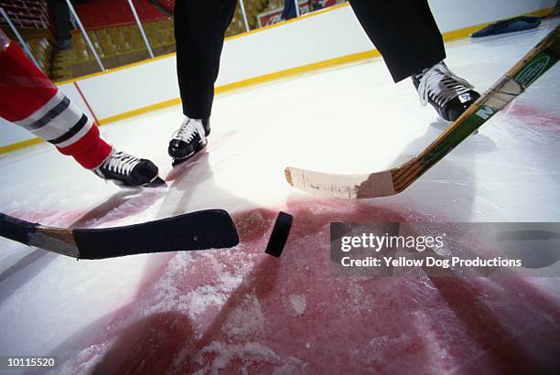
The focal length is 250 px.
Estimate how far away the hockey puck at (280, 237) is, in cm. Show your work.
Edge pixels: (287, 213), (272, 256)
Actual size ≈ 8.6 cm
Apparent size = √((287 - 272)² + (256 - 213)²) = 46 px
Depth = focal length · actual size / apparent size = 250 · 8.6 / 46 = 46.7 cm
